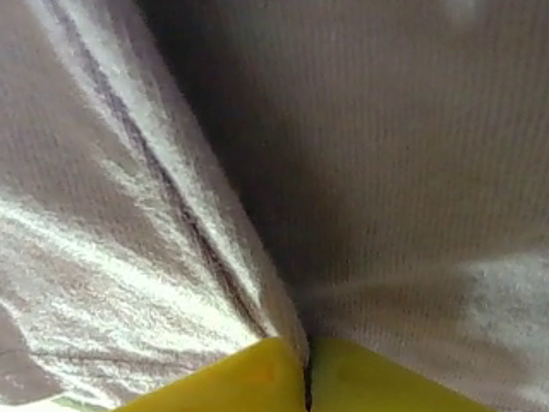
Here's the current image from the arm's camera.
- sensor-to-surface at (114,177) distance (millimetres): 95
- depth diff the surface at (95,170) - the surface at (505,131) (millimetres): 26
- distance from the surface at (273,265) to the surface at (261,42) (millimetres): 36
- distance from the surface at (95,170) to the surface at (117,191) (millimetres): 4
